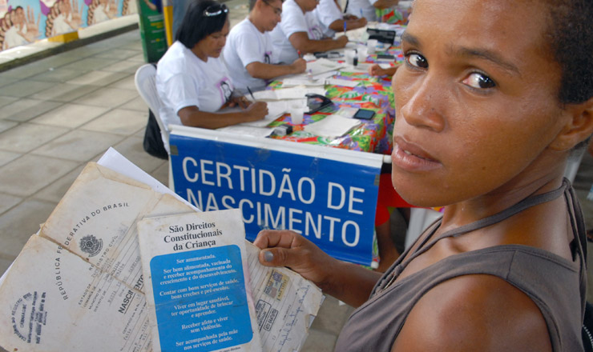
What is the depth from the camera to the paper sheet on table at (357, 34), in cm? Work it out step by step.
Opposite edges: (345, 34), (368, 34)
True size across the view ≈ 26.0 cm
Size in pixels = 368 − 345 = 23 px
Focal length ≈ 440 px
Depth = focal length × true size / size in pixels = 440 × 26.0 / 23 = 497.4 cm
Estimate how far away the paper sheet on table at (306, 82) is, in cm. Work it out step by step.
Opposite edges: (281, 81), (325, 80)
True size across the view ≈ 34.5 cm
Size in pixels = √((325 − 281)² + (81 − 80)²) = 44 px
Depth = focal length × true size / size in pixels = 440 × 34.5 / 44 = 345.0 cm
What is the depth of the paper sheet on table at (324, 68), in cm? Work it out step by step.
Opposite edges: (306, 72), (343, 63)
True size across the view ≈ 33.0 cm
Size in pixels = √((343 − 306)² + (72 − 63)²) = 38 px
Depth = focal length × true size / size in pixels = 440 × 33.0 / 38 = 382.1 cm
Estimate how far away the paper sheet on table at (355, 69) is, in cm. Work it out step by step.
Opposite edges: (342, 65), (371, 65)
True size across the view ≈ 25.4 cm
Size in pixels = 371 − 342 = 29 px
Depth = focal length × true size / size in pixels = 440 × 25.4 / 29 = 385.4 cm
